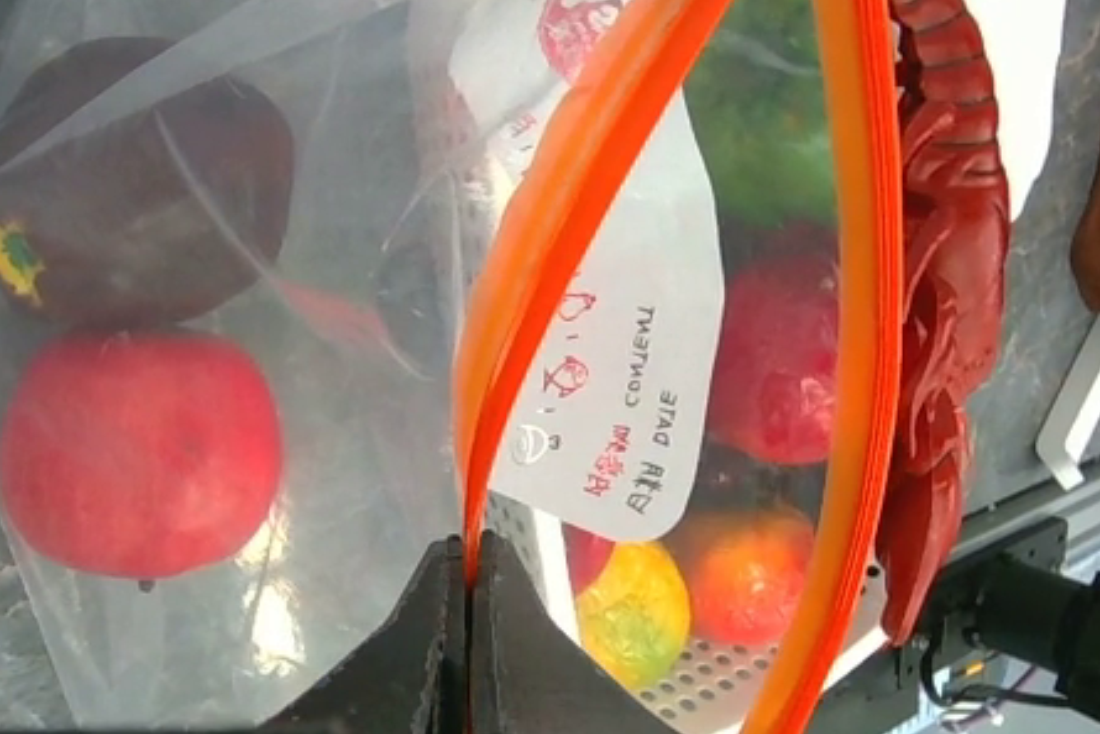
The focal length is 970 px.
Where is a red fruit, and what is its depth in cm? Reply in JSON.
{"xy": [772, 389], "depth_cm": 34.0}
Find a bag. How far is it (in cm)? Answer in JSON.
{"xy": [305, 233], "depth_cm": 32.4}
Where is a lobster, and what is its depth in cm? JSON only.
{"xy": [952, 174], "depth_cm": 33.1}
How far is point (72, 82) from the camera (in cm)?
29.3
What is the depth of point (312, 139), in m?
0.320
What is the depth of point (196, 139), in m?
0.312
